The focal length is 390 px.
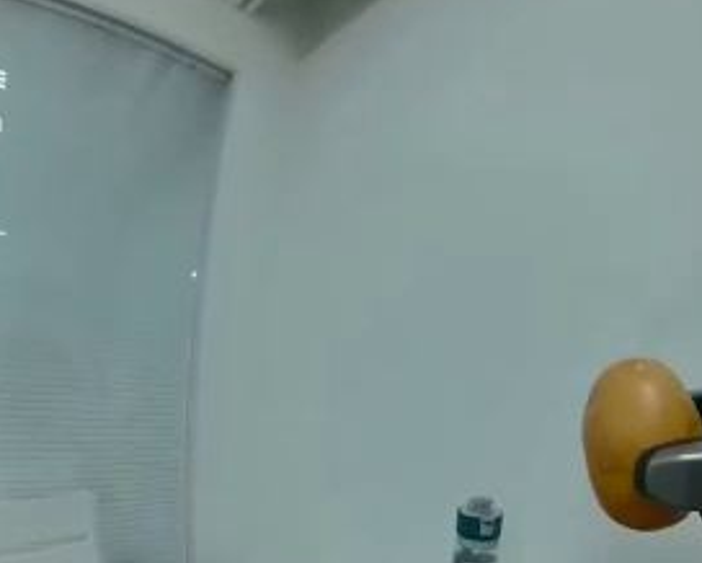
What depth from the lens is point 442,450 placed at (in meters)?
0.82

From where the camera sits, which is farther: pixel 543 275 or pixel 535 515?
pixel 543 275

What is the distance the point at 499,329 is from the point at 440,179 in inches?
17.31

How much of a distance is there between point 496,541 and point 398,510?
44.2 cm

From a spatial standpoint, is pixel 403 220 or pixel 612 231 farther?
pixel 403 220

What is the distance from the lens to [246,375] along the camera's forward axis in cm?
133.3

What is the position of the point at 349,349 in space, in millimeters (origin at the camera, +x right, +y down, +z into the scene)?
(-4, 193, 1101)

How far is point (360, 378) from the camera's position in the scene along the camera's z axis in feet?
3.43

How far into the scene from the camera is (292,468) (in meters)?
1.14

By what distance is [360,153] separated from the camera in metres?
1.29

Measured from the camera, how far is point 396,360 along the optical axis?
97.9cm

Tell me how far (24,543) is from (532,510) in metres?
1.13

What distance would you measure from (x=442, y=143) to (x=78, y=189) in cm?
106.2

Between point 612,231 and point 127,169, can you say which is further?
point 127,169

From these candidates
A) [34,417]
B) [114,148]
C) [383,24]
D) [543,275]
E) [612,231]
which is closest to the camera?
[612,231]

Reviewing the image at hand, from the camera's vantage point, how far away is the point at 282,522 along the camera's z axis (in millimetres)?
1114

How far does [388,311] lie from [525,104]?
0.62m

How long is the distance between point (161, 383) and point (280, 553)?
0.70 meters

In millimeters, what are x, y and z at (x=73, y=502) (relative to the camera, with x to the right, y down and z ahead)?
(-688, 496, 728)

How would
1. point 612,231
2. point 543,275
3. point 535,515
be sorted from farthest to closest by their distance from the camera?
point 543,275, point 612,231, point 535,515

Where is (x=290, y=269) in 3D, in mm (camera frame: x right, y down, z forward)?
(-215, -44, 1397)

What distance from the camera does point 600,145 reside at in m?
0.76

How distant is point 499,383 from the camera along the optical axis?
0.77 m
